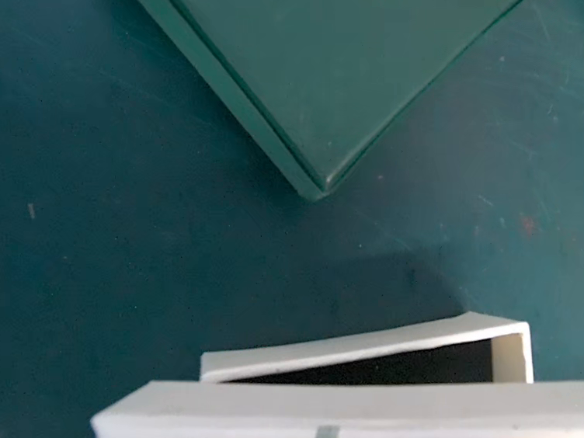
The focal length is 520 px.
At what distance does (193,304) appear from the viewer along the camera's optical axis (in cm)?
15.0

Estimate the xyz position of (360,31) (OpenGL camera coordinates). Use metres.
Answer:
(0.017, 0.041, -0.123)

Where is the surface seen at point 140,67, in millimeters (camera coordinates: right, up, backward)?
(-39, 37, -150)

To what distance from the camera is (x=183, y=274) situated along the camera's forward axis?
0.150 metres

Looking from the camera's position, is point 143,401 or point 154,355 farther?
point 154,355

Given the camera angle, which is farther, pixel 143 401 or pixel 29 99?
pixel 29 99

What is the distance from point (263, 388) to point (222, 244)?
0.070 m

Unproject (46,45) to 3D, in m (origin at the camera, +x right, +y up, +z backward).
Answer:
(-0.060, 0.041, -0.148)

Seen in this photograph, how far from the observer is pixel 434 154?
0.529ft

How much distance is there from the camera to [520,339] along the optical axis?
14.1 cm

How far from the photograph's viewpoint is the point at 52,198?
0.480ft

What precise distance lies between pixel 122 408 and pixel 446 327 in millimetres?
101

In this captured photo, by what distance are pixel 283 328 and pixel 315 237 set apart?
0.087 ft

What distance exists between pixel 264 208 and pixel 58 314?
0.058 meters

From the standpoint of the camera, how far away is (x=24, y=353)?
144 millimetres

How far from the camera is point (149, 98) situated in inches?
5.92

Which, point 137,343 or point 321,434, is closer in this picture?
point 321,434

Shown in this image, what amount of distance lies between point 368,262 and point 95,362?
79 mm

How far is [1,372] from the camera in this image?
5.63 inches

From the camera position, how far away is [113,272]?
14.7 centimetres

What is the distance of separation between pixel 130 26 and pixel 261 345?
0.088 meters
